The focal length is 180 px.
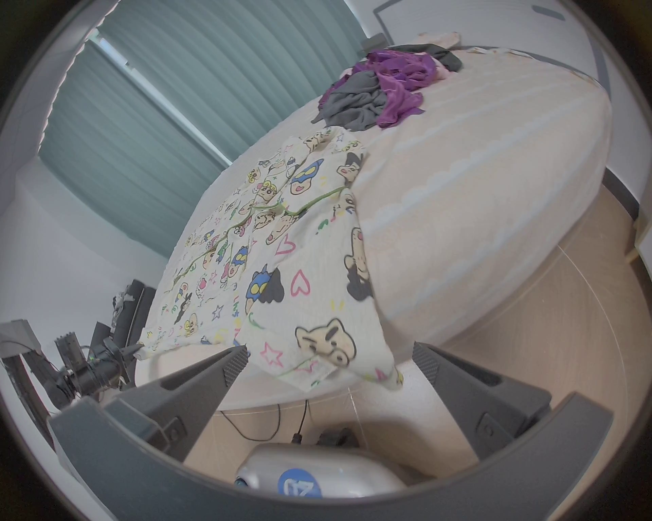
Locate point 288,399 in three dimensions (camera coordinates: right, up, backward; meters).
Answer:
(-0.053, -0.194, -0.202)

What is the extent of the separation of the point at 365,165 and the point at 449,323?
0.684ft

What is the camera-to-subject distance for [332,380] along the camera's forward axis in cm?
16.0

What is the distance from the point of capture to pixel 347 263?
0.134 m

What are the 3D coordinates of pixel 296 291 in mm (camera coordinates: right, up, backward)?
(-24, -26, -144)

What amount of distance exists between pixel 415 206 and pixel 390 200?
0.077 ft

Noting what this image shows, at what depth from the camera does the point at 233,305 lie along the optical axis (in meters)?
0.182

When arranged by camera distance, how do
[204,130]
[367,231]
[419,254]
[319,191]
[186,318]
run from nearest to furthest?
[419,254], [367,231], [319,191], [186,318], [204,130]

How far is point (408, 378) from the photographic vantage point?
38.1 centimetres

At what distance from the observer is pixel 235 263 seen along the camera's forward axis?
0.225m

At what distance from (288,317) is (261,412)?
67.8cm

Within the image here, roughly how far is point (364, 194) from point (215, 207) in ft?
1.915

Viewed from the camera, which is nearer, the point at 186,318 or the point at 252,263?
the point at 252,263

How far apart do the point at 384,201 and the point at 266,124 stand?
166.0cm

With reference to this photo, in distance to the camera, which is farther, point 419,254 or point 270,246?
point 270,246

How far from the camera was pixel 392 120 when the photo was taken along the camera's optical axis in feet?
0.722

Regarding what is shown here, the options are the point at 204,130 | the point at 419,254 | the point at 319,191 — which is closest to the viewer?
the point at 419,254

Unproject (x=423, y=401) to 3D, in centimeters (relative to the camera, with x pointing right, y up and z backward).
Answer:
(24.5, -35.4, -32.8)

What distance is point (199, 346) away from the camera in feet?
0.638

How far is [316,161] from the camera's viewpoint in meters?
0.193

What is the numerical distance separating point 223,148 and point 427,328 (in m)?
1.840

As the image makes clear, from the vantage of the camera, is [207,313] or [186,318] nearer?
[207,313]

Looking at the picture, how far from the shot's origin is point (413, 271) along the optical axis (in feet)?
0.406
